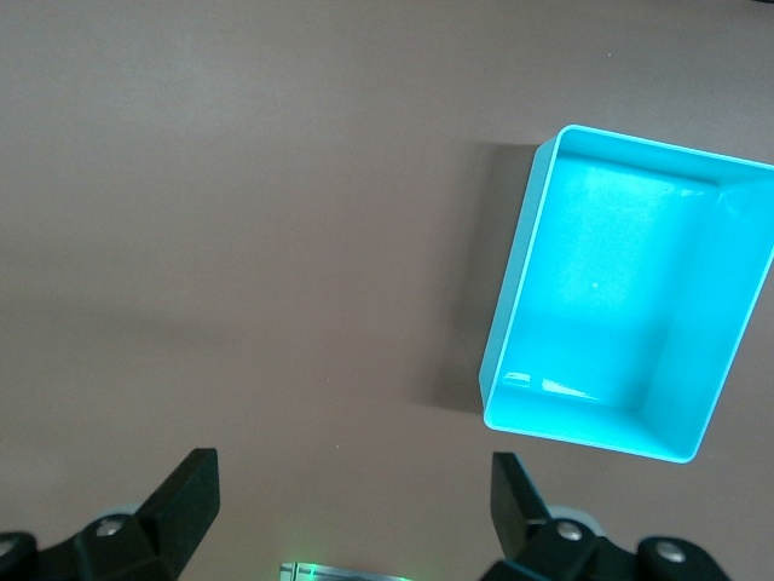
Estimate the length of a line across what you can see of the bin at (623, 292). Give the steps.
True size ≈ 31.8 cm
Edges: (593, 446), (669, 144)
Size in the image = √((669 - 593)² + (446 - 144)²) = 311 px
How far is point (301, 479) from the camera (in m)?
0.645
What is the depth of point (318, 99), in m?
0.531
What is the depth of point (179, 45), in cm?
52.1
